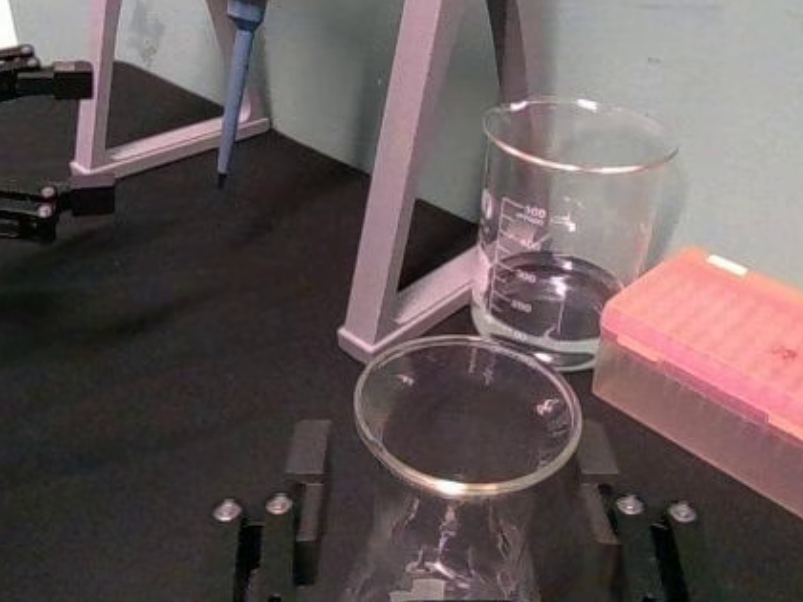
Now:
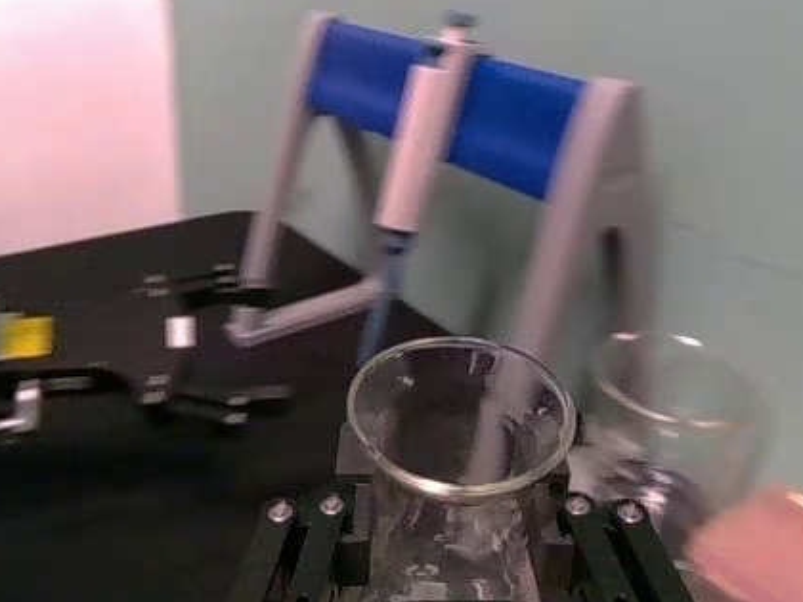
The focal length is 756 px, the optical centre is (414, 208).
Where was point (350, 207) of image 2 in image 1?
[209, 32]
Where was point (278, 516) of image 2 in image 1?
on the gripper
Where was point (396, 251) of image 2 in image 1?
[247, 25]
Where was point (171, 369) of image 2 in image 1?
out of view
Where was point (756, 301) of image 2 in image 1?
[661, 50]
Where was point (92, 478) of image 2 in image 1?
out of view
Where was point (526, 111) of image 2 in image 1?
out of view
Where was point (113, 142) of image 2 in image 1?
out of view
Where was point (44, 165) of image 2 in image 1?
out of view
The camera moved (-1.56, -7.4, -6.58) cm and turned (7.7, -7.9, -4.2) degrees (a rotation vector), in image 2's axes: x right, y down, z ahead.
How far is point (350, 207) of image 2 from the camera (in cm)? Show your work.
Same point in image 1: (209, 32)
Lens distortion: small
With the camera's turn undone = (209, 32) rotated by (-7.7, 7.9, 4.2) degrees = (330, 130)
Disparity in y = 130 - 207 = -77 px
Pixels from centre = 130 - 208 = -78 px
Depth = (focal length × move down - pixels from centre × move ahead) / disparity = (756 × (-7.4) - (-78) × (-6.58)) / (-77) = (-5594.4 - 513.24) / (-77) = -6107.64 / (-77) = 79.3 cm
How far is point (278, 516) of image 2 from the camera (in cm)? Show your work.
Same point in image 1: it moves with the camera, so can't triangulate
Estimated depth ≈ 14.5 cm
